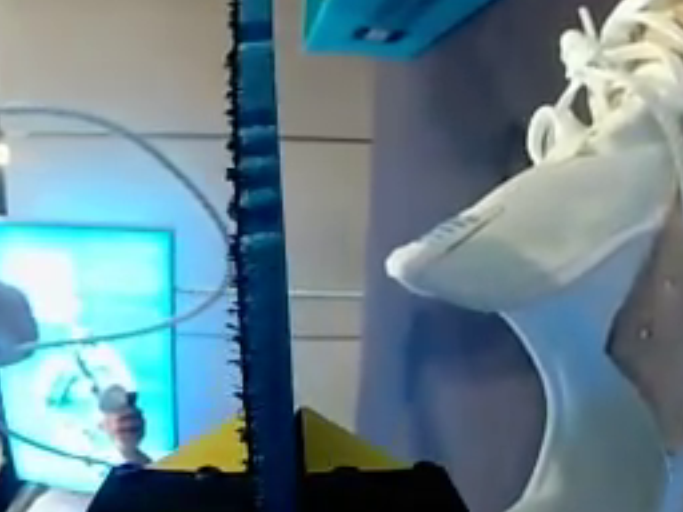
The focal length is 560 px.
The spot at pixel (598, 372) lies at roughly 21 centimetres from the camera.
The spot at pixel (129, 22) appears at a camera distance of 159 centimetres.
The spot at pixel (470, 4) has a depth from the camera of 45 centimetres.
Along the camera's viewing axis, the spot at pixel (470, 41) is 50 centimetres out.
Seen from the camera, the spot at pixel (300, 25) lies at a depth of 172 centimetres.
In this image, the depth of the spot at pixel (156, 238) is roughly 165 centimetres.
